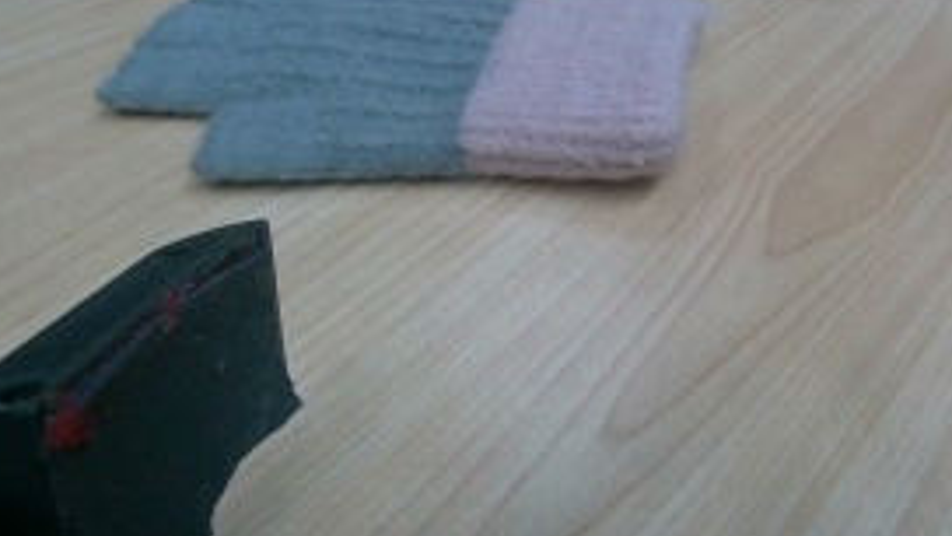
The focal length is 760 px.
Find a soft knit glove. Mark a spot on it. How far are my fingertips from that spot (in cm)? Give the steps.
Where the fingertips would meet: at (638, 278), depth ≈ 11.4 cm
Soft knit glove: at (365, 64), depth ≈ 20.9 cm
Forward = object depth − fingertip depth = 20.9 − 11.4 = 9.5 cm
Right of the fingertips ≈ -6.7 cm
Down from the fingertips ≈ -5.2 cm
Total distance = √(forward² + right² + down²) = √(9.5² + (-6.7)² + (-5.2)²) = 12.7 cm
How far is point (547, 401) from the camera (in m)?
0.142
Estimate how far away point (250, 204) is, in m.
0.179
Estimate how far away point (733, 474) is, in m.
0.131
